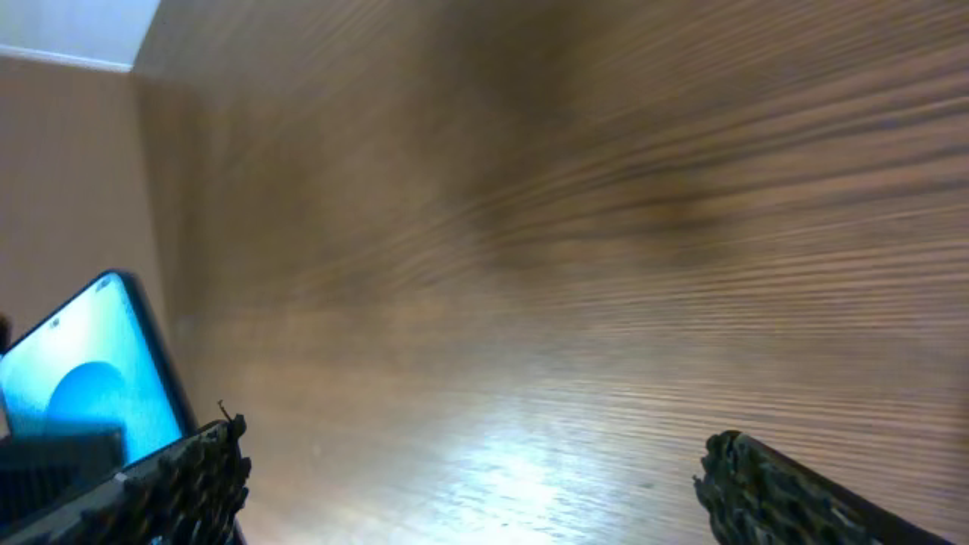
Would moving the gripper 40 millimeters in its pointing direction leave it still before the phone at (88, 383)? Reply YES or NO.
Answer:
YES
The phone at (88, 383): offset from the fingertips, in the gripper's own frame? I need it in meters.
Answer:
left by 0.152 meters; down by 0.047 meters; forward by 0.081 meters
